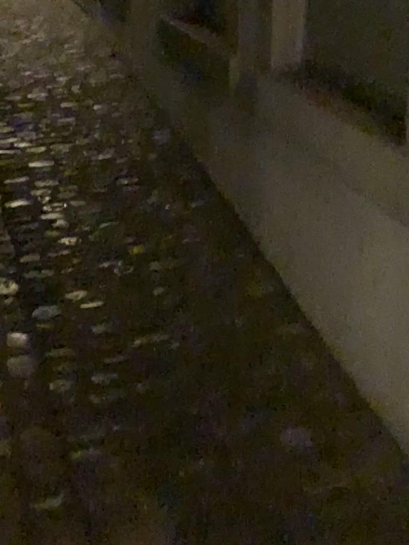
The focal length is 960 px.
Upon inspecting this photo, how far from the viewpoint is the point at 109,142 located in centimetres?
404

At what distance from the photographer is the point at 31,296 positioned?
2773mm

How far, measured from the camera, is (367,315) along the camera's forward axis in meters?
2.24

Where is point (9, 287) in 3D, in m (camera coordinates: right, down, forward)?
(-0.58, 0.04, 2.82)

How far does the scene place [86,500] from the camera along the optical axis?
1.98 metres

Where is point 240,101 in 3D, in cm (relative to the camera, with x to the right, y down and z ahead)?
(12, -57, 319)

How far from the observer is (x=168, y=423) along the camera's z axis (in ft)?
7.29

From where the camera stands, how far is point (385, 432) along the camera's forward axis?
7.08 ft

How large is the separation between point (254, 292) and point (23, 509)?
1.08 meters

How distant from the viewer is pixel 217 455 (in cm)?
211

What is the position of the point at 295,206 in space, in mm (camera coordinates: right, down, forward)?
(252, -187, 2698)

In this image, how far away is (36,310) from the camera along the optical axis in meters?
2.70

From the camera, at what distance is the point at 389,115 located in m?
2.23
